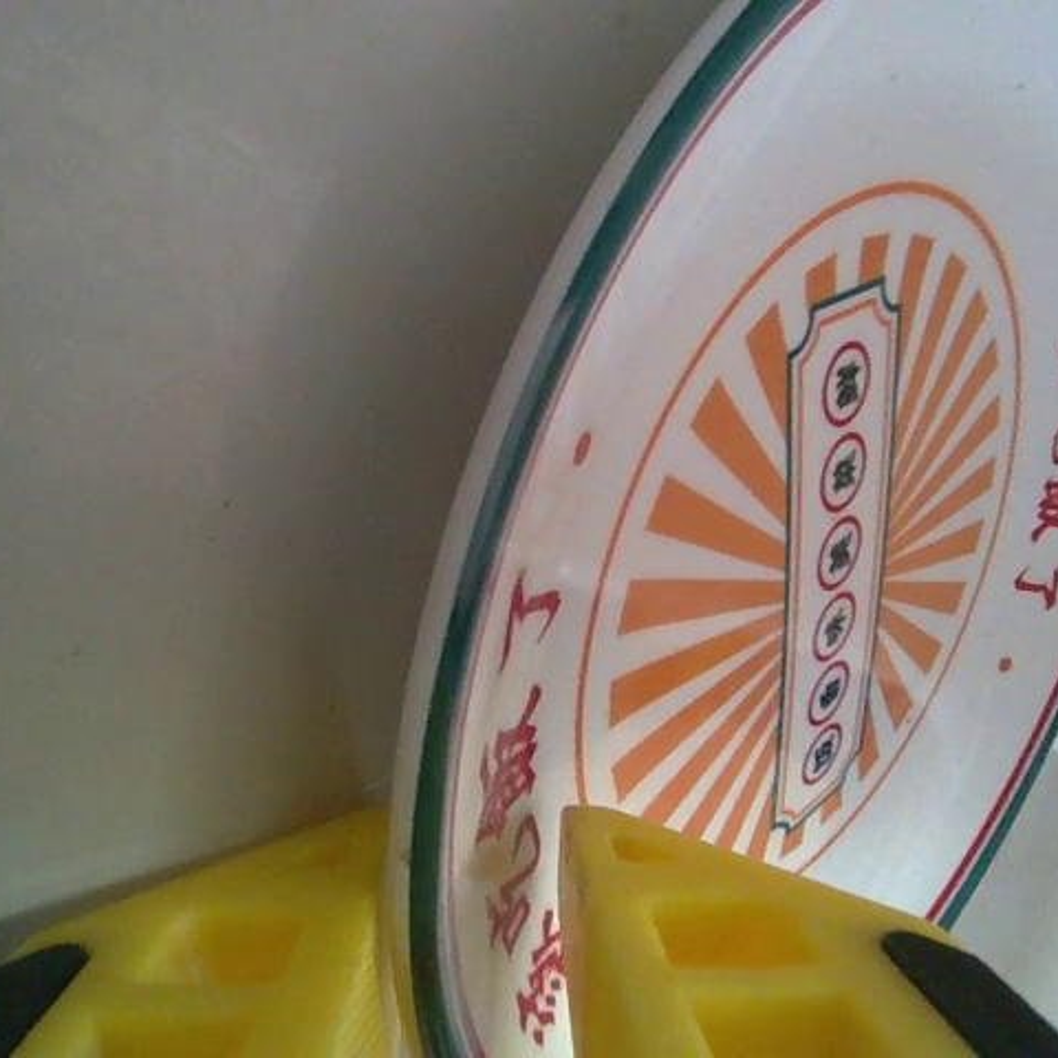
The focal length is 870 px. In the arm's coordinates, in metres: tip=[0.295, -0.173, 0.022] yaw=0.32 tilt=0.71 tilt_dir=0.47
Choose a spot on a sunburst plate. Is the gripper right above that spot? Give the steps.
Sunburst plate: pixel (821, 554)
Spot straight below the gripper: (483, 850)
Error right in the picture ≈ 0.056 m
Error up in the picture ≈ 0.020 m
Picture right, in the arm's axes = (cos(yaw), sin(yaw)) = (cos(0.32), sin(0.32)) = (0.949, 0.315)
Picture up, in the arm's axes = (-sin(yaw), cos(yaw)) = (-0.315, 0.949)
Move = error right × picture right + error up × picture up = 0.056 × (0.949, 0.315) + 0.020 × (-0.315, 0.949) = (0.047, 0.037) m
Goal = tip + move = (0.295, -0.173) + (0.047, 0.037) = (0.342, -0.136) m
Distance to move = √(0.047² + 0.037²) = 0.060 m
Lined up (within 0.02 m)? 0.060 ≥ 0.02, so no
